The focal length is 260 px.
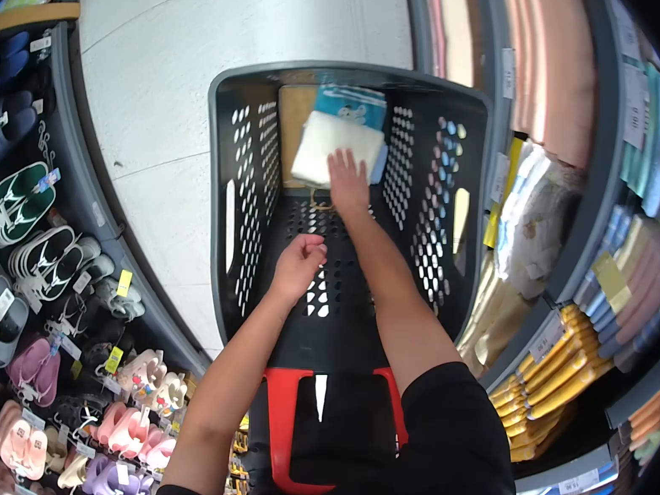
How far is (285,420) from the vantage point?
337 mm

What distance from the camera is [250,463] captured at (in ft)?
1.308

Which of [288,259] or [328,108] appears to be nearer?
[288,259]

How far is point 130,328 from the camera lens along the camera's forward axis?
101.8cm

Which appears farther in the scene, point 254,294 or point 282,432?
point 254,294

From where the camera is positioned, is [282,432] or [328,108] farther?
[328,108]

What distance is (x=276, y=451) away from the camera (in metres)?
0.299

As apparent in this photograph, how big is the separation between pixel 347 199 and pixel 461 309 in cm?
32.3

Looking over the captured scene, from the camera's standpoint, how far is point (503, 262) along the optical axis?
468mm

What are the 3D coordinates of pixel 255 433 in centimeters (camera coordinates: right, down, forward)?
(-15.8, 41.1, 44.8)

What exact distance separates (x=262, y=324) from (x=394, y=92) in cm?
65.2

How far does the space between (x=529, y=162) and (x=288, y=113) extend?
0.621 meters

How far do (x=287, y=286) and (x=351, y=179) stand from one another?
0.320 metres

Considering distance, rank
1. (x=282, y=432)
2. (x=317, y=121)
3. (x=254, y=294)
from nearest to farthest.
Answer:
(x=282, y=432) → (x=254, y=294) → (x=317, y=121)

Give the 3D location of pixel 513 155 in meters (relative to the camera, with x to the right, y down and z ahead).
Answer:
(0.352, -0.175, 0.379)

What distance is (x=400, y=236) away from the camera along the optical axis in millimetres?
649

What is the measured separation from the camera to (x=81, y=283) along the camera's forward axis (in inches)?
28.31

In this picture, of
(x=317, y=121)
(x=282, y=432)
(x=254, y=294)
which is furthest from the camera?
(x=317, y=121)

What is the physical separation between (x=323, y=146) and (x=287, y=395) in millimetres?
537

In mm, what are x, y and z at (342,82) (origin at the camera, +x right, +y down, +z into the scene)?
(39, -419, 562)

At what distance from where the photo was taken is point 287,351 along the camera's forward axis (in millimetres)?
421

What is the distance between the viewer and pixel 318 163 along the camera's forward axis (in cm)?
61.1

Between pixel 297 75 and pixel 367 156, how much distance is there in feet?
0.914
